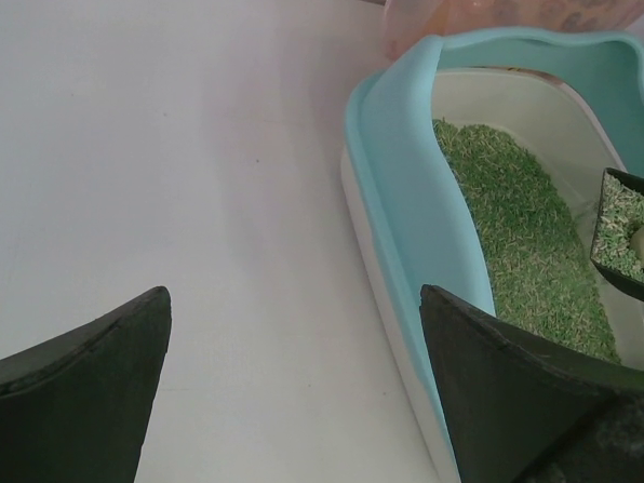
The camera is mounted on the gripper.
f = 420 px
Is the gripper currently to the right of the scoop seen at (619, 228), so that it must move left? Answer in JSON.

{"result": false}

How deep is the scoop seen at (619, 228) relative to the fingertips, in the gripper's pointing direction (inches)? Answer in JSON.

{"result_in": 5.3}

